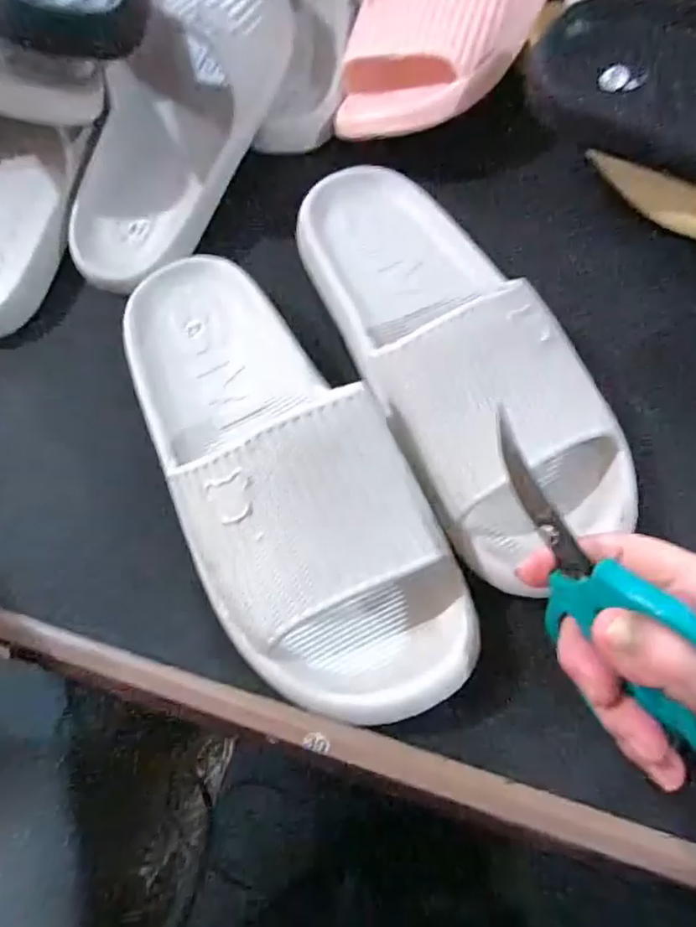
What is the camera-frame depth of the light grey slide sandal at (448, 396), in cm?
31.3
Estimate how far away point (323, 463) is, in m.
0.257
